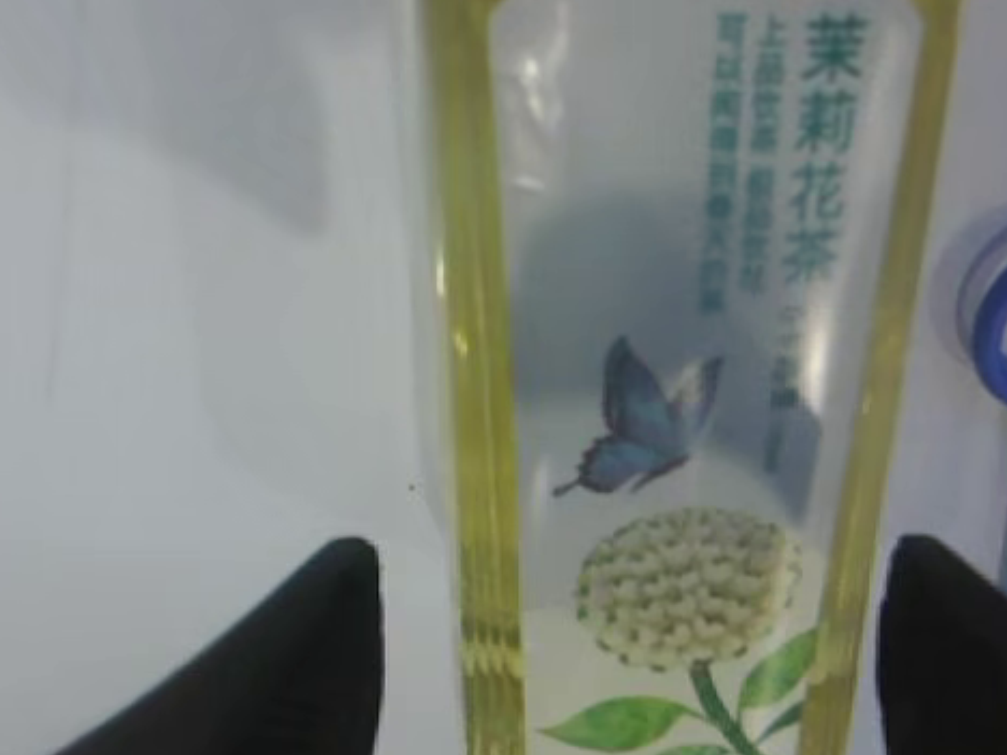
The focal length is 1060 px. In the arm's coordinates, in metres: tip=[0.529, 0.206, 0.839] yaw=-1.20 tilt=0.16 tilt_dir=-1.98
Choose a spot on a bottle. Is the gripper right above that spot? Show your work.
Bottle: at (678, 347)
Going straight down, the gripper lands at: (626, 565)
Offset right in the picture ≈ 0.005 m
Offset up in the picture ≈ 0.030 m
Picture right, in the arm's axes = (cos(yaw), sin(yaw)) = (cos(-1.20), sin(-1.20)) = (0.362, -0.932)
Picture up, in the arm's axes = (-sin(yaw), cos(yaw)) = (0.932, 0.362)
Move = offset right * picture right + offset up * picture up = 0.005 * (0.362, -0.932) + 0.030 * (0.932, 0.362) = (0.030, 0.006) m
Target = tip + move = (0.529, 0.206) + (0.030, 0.006) = (0.559, 0.212) m
Length of the move = sqrt(0.030^2 + 0.006^2) = 0.031 m
Lined up (within 0.02 m)? 0.031 >= 0.02, so no
